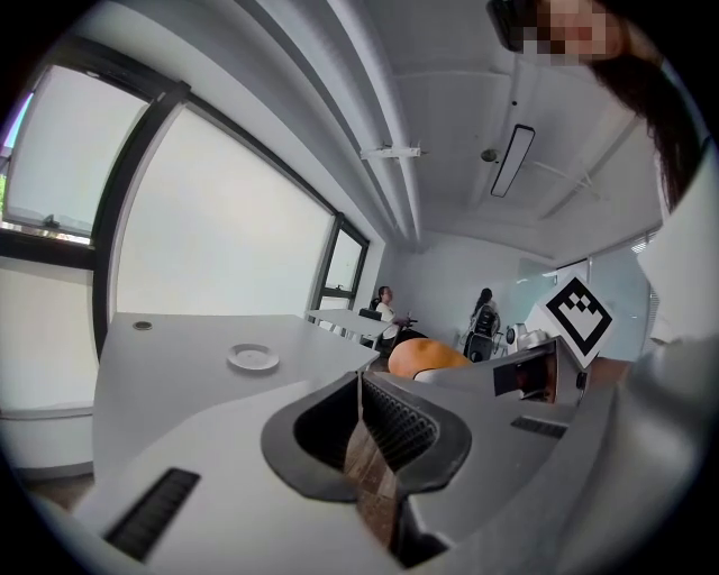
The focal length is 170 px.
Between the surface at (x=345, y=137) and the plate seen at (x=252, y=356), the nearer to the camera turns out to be the plate seen at (x=252, y=356).
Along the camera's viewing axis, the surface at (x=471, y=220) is 2.8m out.
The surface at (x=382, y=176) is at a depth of 1.2m.
